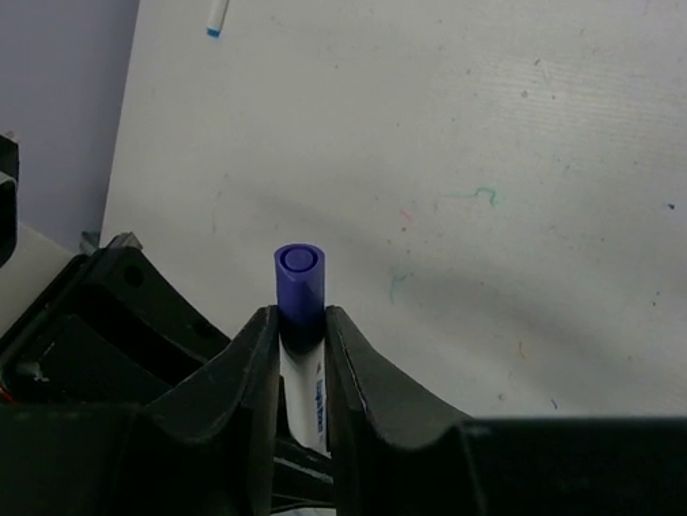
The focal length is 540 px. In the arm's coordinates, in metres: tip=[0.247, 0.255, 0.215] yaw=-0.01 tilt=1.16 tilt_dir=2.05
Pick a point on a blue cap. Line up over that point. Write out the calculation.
Blue cap: at (299, 263)
Spot straight below the gripper: (580, 272)
Offset right in the picture ≈ 0.018 m, after correcting for the viewing angle (in raw pixels, the point is left of the landing spot)
Offset up in the picture ≈ 0.007 m
Picture right, in the arm's axes = (cos(yaw), sin(yaw)) = (cos(-0.01), sin(-0.01)) = (1.000, -0.010)
Picture up, in the arm's axes = (-sin(yaw), cos(yaw)) = (0.010, 1.000)
Move = offset right × picture right + offset up × picture up = 0.018 × (1.000, -0.010) + 0.007 × (0.010, 1.000) = (0.018, 0.007) m
New position = tip + move = (0.247, 0.255) + (0.018, 0.007) = (0.265, 0.262) m
Distance to move = √(0.018² + 0.007²) = 0.019 m
Lined up to begin with (within 0.02 m)? 0.019 < 0.02, so yes
